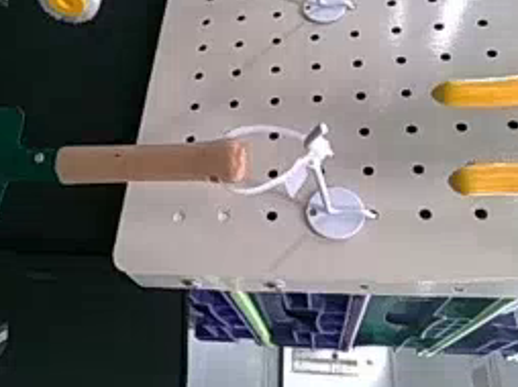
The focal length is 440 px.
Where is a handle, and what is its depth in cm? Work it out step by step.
Pixel: (202, 161)
Endpoints: (150, 146), (151, 181)
Span in the image = √((151 - 150)² + (181 - 146)²) = 35 px
Real span ≈ 1.5 cm
Distance from the camera = focal length × real span / span in the image = 440 × 1.5 / 35 = 18.9 cm
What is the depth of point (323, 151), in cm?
18.0
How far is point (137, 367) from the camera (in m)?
0.278
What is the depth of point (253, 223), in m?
0.266
